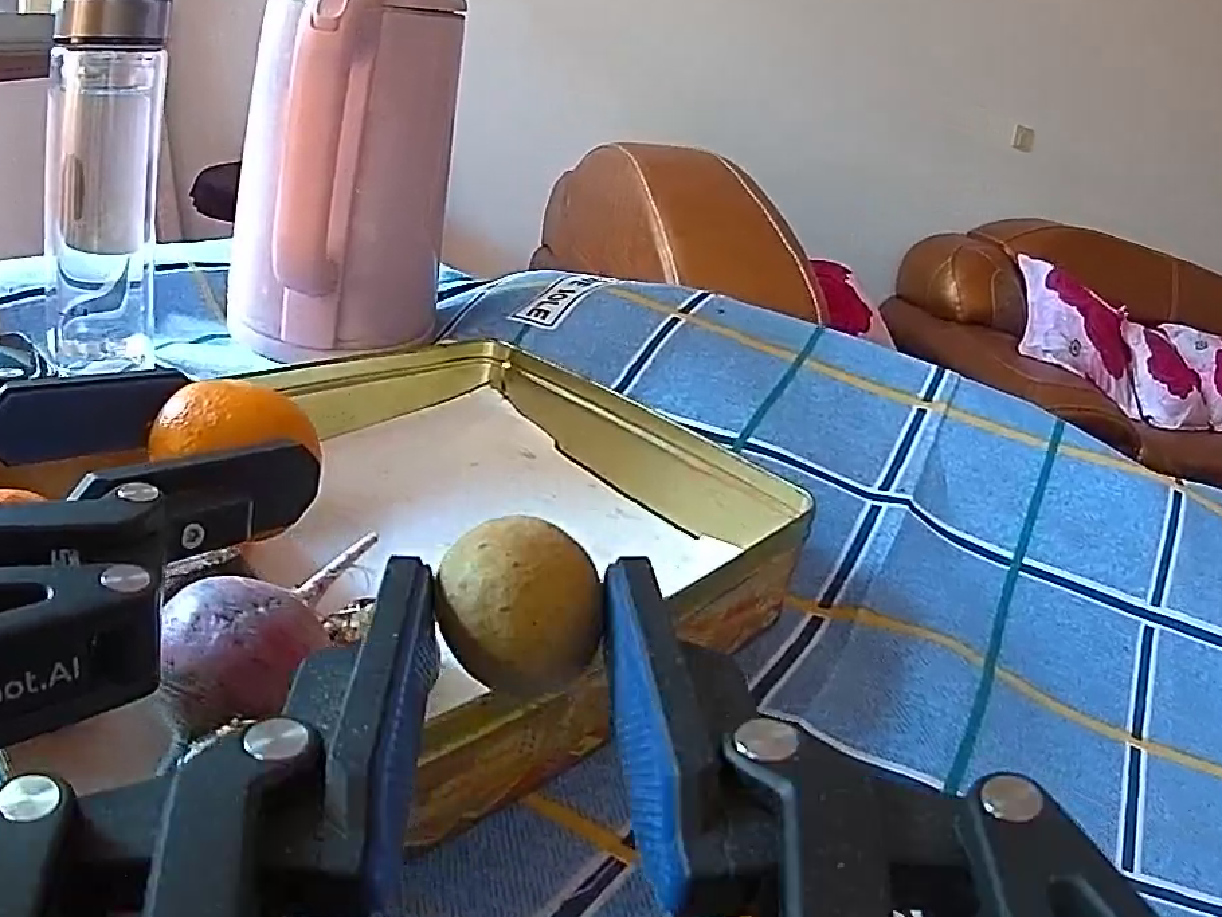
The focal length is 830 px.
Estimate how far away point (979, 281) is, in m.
2.265
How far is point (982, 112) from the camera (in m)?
2.423
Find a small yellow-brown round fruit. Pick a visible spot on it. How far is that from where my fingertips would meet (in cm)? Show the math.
Where the fingertips would meet: pixel (517, 595), depth ≈ 12.9 cm
Small yellow-brown round fruit: pixel (519, 610), depth ≈ 11.0 cm
Forward = object depth − fingertip depth = 11.0 − 12.9 = -1.9 cm
Right of the fingertips ≈ 0.0 cm
Down from the fingertips ≈ -0.3 cm
Total distance = √(forward² + right² + down²) = √((-1.9)² + 0.0² + (-0.3)²) = 1.9 cm
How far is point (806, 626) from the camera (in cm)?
31.2
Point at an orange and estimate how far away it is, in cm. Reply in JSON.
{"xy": [228, 410], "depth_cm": 17.4}
